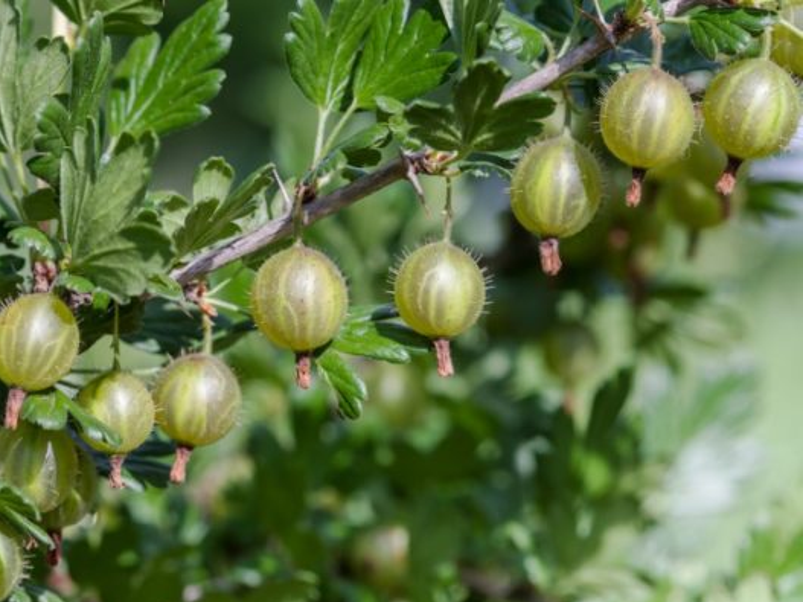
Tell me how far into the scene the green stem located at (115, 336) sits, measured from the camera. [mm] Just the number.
309
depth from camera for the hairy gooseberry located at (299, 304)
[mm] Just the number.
309
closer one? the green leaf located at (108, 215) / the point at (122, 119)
green leaf located at (108, 215)
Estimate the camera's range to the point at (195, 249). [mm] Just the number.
307
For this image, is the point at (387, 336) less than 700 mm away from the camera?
yes
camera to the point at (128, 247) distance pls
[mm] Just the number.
285
